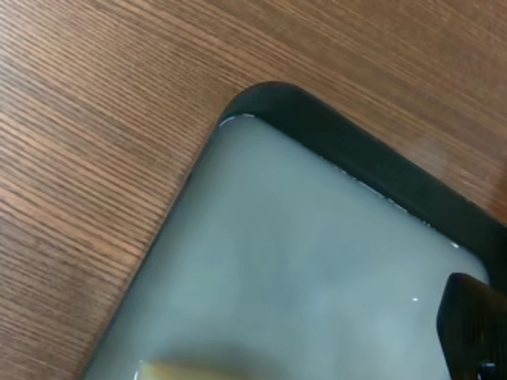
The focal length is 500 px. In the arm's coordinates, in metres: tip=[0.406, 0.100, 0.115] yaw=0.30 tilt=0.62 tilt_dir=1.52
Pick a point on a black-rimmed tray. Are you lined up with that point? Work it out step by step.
Black-rimmed tray: pixel (360, 164)
Going straight down, the gripper lands at: (120, 237)
Gap right in the image ≈ 0.109 m
Gap up in the image ≈ 0.033 m
Image right, in the arm's axes = (cos(yaw), sin(yaw)) = (cos(0.30), sin(0.30)) = (0.955, 0.296)
Image up, in the arm's axes = (-sin(yaw), cos(yaw)) = (-0.296, 0.955)
Move = gap right · image right + gap up · image up = 0.109 · (0.955, 0.296) + 0.033 · (-0.296, 0.955) = (0.094, 0.064) m
Target = tip + move = (0.406, 0.100) + (0.094, 0.064) = (0.500, 0.164) m
Distance to move = √(0.094² + 0.064²) = 0.114 m
Lined up (within 0.02 m)? 0.114 ≥ 0.02, so no
